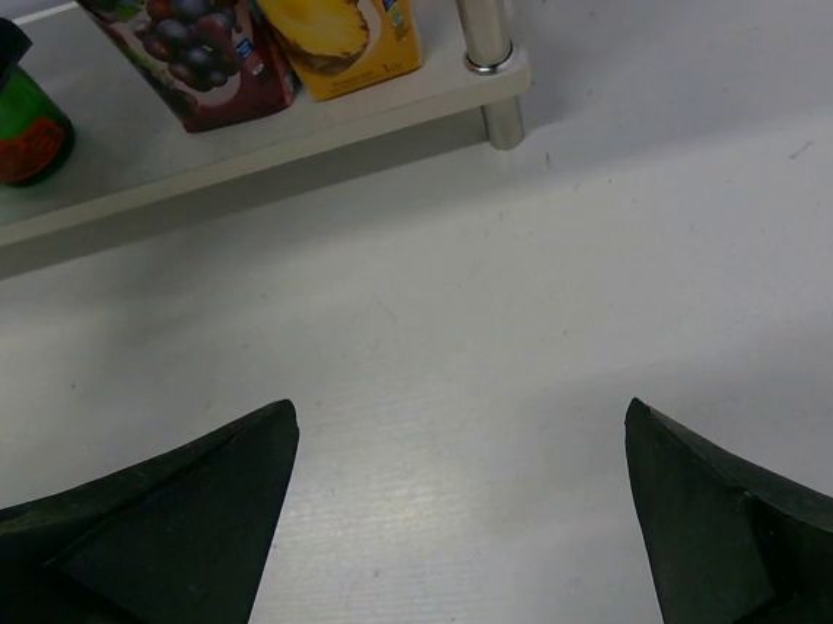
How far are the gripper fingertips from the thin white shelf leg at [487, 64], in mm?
245 millimeters
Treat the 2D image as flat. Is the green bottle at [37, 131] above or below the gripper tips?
above
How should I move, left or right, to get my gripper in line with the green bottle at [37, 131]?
left
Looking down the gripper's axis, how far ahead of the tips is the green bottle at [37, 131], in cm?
23.1 centimeters
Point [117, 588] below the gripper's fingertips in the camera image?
yes
